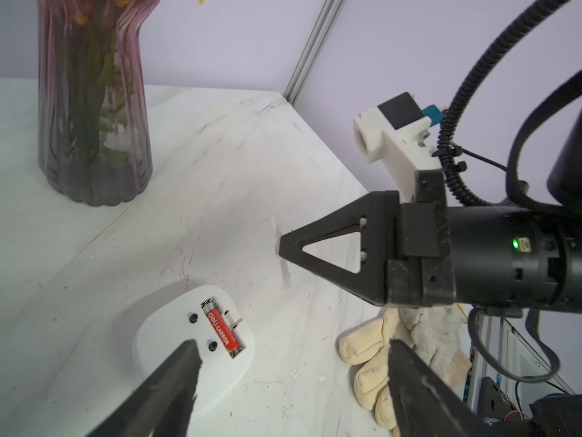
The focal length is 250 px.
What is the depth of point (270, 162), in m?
0.492
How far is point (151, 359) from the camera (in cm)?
19.5
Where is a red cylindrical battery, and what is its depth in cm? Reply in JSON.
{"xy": [223, 327], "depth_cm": 23.7}
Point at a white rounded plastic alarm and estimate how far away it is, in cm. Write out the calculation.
Pixel: (164, 337)
Opposite edges: (157, 309), (234, 385)
Size in pixels = √((234 − 157)² + (385 − 309)²) = 108 px
Physical size ≈ 9.2 cm
Depth = focal length × physical size ÷ size in pixels = 250 × 9.2 ÷ 108 = 21.3 cm
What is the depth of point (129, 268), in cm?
26.1
